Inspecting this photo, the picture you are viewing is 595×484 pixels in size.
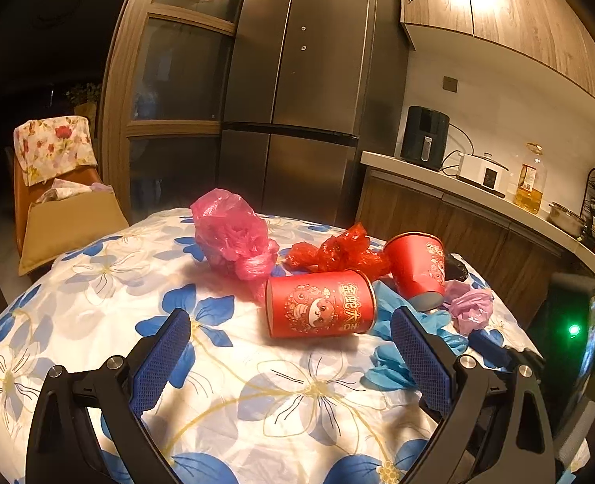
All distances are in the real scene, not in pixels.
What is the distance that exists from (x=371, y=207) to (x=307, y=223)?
528 mm

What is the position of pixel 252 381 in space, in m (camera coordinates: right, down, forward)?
(-0.032, 0.102, 0.155)

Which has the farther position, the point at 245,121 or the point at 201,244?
the point at 245,121

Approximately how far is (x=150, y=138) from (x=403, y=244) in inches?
42.99

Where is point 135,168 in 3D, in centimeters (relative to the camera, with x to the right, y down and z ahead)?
(-71.7, -33.1, 87.3)

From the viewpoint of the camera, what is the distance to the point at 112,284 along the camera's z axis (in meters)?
0.200

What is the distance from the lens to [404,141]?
1.056 metres

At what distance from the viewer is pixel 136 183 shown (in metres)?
0.906

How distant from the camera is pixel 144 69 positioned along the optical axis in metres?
0.693

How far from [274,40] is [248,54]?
16.3cm

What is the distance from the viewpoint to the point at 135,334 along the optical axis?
0.160 m

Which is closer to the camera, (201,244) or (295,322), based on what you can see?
(295,322)

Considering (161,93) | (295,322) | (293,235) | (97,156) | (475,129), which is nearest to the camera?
(295,322)

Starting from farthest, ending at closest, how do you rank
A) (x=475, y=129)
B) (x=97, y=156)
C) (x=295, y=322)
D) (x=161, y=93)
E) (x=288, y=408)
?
1. (x=475, y=129)
2. (x=161, y=93)
3. (x=97, y=156)
4. (x=295, y=322)
5. (x=288, y=408)

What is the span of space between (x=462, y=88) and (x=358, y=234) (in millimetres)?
1411

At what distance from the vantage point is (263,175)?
40.10 inches

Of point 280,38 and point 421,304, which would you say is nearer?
point 421,304

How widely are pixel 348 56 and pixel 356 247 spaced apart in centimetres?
78.7

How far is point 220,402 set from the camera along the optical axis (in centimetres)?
13.1

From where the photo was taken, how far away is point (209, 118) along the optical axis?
3.681 ft

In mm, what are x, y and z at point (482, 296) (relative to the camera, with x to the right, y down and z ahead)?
(239, 69, 239)

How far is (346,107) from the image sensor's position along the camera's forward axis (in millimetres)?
736

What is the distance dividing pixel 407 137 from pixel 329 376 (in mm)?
1169
